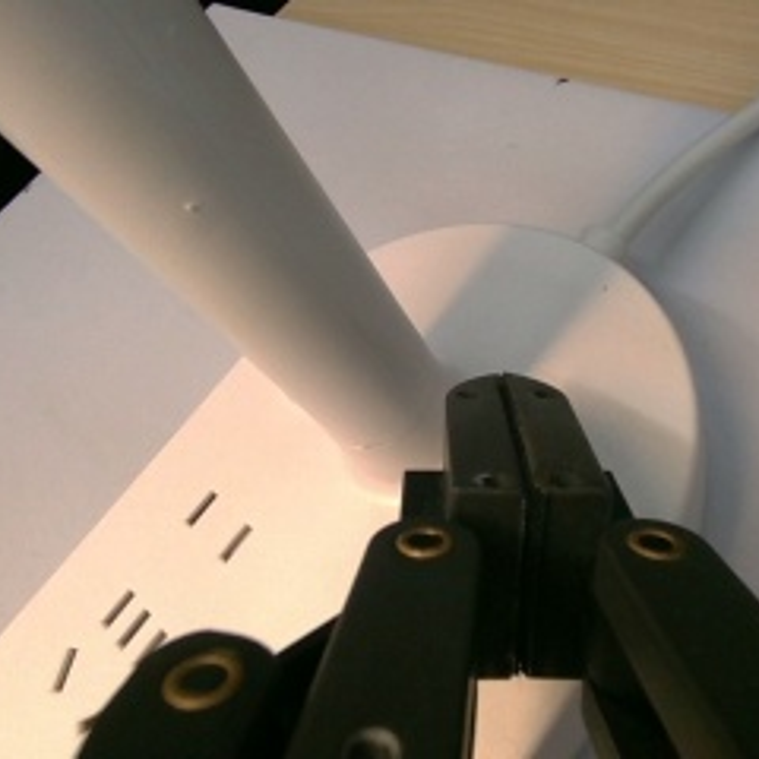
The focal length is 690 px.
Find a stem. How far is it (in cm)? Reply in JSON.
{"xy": [172, 207], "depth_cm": 6.9}
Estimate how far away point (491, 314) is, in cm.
13.6
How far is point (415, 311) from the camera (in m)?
0.144
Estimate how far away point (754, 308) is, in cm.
15.0
